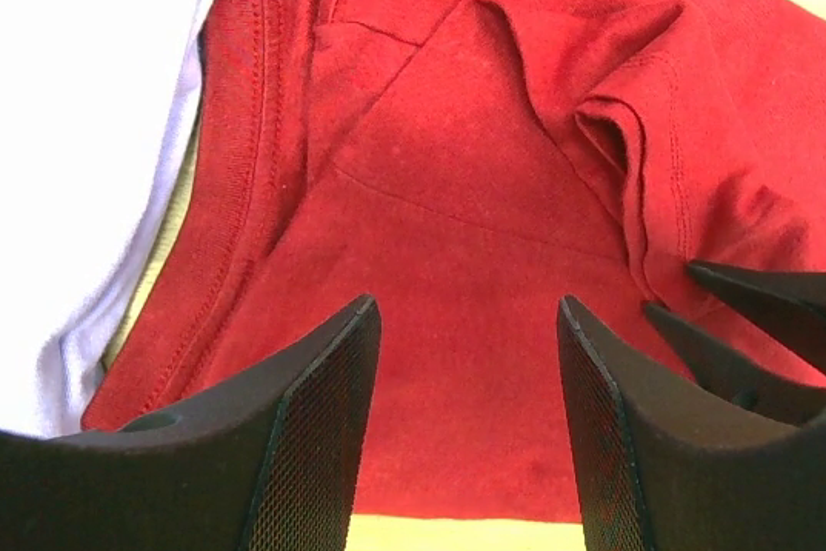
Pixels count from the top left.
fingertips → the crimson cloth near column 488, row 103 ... 0.097 m
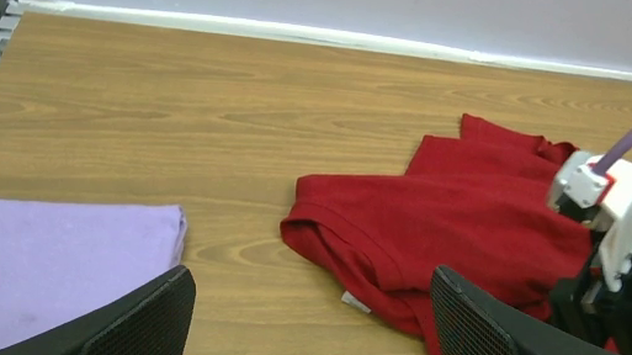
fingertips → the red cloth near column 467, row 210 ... 0.311 m
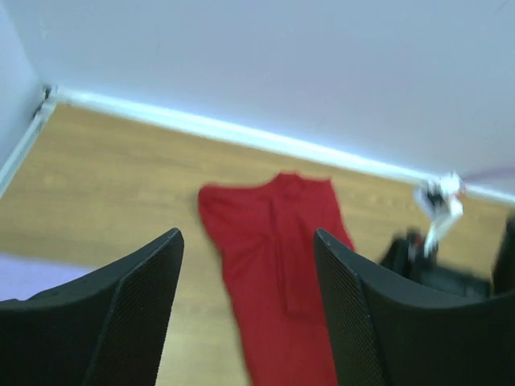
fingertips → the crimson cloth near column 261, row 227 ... 0.356 m
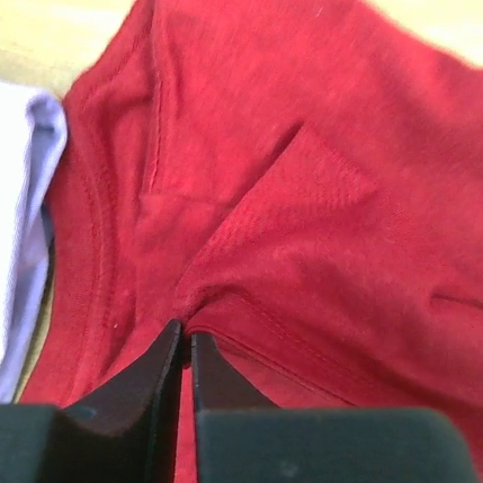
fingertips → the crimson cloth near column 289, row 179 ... 0.064 m
